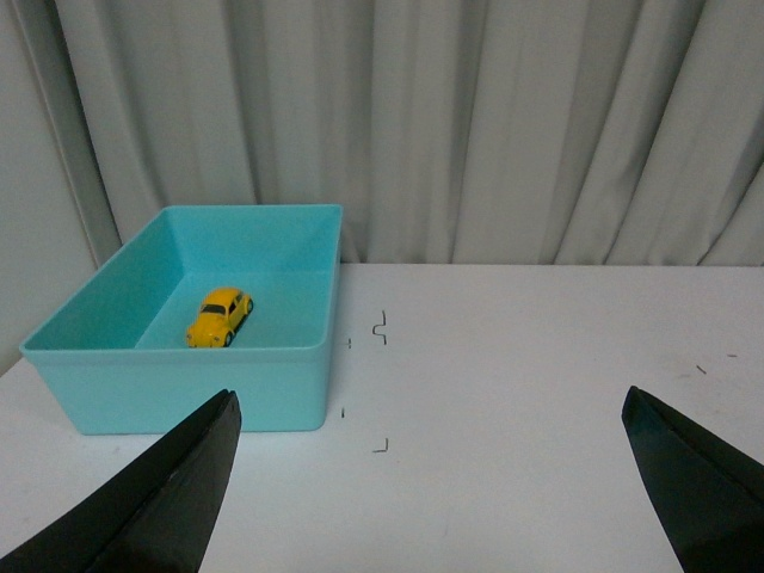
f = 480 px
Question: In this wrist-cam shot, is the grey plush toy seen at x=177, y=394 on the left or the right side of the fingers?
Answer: I can't answer that: there isn't a grey plush toy in the photo.

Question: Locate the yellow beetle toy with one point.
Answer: x=221, y=315

